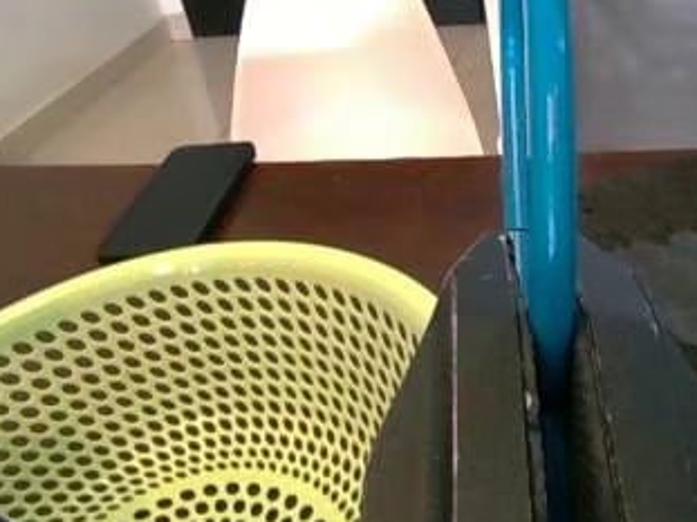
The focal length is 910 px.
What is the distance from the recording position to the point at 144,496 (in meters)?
0.49

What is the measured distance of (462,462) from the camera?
70 mm

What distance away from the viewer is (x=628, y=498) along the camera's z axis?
0.07 metres

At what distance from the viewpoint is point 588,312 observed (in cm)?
8.1

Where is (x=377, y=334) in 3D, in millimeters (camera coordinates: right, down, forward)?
(14, 34, 439)

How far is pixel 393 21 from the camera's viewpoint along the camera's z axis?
1.10 m

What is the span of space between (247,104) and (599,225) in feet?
2.21

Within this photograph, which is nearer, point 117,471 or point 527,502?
point 527,502

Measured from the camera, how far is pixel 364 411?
0.45 m

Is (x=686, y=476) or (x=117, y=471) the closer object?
(x=686, y=476)

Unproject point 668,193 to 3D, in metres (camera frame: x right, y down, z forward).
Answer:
(0.205, -0.042, 0.572)

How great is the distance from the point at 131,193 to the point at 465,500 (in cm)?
73.3

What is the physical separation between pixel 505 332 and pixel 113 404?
1.434ft

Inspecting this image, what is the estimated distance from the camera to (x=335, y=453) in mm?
461

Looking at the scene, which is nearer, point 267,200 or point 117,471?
point 117,471

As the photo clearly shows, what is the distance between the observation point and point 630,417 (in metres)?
0.07

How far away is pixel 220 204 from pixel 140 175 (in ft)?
0.38

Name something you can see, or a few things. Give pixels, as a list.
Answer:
- blue plastic hanger [543,86]
